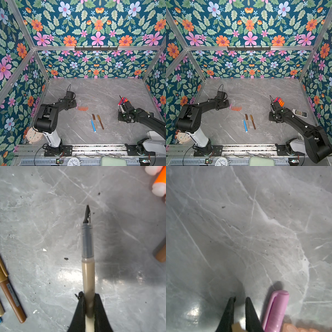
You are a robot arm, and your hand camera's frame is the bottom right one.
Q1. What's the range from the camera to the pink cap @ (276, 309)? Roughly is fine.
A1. around 0.10 m

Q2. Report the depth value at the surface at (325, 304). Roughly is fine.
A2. around 0.12 m

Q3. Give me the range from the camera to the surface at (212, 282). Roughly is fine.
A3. around 0.09 m

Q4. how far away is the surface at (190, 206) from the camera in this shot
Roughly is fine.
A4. around 0.08 m

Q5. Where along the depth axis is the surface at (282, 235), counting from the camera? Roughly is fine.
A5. around 0.11 m

